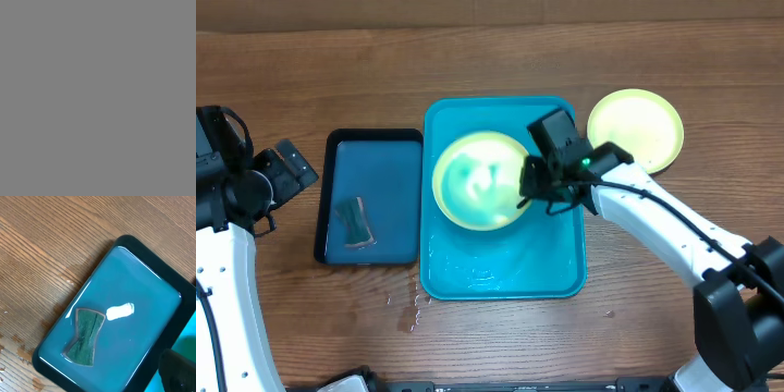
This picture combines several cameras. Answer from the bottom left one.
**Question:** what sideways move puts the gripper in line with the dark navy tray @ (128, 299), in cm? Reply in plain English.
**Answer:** That's 10.1 centimeters to the right.

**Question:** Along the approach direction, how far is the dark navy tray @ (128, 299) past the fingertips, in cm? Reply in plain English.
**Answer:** Roughly 22.2 centimeters ahead of the tips.

